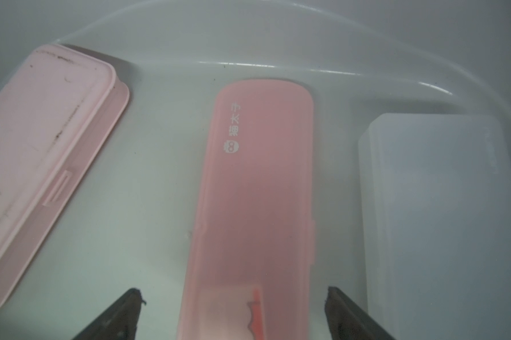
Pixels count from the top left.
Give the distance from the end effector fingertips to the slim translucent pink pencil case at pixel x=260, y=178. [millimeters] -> Around 69mm
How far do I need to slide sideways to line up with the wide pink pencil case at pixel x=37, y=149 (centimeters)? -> Left 14.6cm
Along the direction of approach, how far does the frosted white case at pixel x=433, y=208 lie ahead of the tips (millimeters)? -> Around 39mm
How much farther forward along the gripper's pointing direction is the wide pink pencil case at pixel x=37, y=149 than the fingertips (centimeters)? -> Around 7.3cm
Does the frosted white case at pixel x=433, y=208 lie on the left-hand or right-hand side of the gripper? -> Right
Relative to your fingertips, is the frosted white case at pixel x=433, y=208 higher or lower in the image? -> Higher
